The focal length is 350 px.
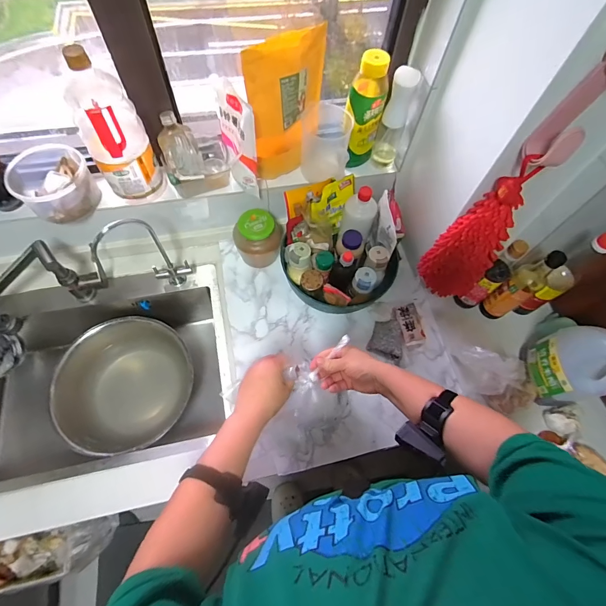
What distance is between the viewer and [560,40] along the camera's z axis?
0.430 m

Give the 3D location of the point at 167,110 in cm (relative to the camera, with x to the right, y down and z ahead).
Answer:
(-27.3, -38.8, 70.2)

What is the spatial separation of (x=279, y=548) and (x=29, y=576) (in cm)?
75.9

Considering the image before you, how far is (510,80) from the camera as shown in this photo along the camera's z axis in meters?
0.526

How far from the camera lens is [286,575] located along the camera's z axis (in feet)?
0.871

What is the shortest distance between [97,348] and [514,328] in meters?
1.042

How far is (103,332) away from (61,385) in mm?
149

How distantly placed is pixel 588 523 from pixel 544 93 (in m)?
0.508

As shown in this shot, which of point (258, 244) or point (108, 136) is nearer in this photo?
point (108, 136)

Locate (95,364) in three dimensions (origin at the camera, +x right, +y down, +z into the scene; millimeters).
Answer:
(-514, 151, 864)

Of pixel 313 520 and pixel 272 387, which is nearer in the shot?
pixel 313 520

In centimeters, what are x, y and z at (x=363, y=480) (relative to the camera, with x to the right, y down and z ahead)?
(24.1, 71.0, 139.7)

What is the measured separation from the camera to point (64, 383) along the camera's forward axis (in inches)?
32.61

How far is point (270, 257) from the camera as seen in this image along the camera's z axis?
0.861m

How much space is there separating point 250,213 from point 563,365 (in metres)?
0.745

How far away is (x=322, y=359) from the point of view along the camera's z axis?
642 millimetres

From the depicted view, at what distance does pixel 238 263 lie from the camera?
911mm

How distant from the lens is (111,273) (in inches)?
34.63

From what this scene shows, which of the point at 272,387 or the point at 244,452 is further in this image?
the point at 272,387

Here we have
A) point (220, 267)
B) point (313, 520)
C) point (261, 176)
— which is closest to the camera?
point (313, 520)

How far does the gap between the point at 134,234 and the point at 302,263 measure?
17.72 inches

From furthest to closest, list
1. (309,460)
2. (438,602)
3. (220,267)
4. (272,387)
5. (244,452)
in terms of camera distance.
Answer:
1. (220,267)
2. (309,460)
3. (272,387)
4. (244,452)
5. (438,602)

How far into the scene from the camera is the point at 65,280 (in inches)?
30.18
